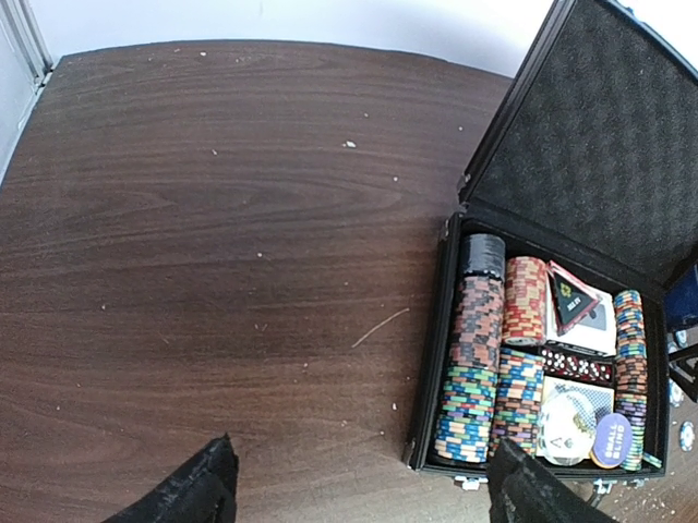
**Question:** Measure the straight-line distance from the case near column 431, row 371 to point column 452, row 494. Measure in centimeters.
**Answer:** 10.3

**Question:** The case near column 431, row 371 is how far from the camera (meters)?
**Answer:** 0.244

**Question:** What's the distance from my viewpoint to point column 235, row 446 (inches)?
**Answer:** 8.7

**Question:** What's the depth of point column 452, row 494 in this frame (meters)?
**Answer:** 0.239

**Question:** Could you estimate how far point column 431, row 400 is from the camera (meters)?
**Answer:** 0.233

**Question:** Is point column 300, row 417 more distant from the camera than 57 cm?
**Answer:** No.

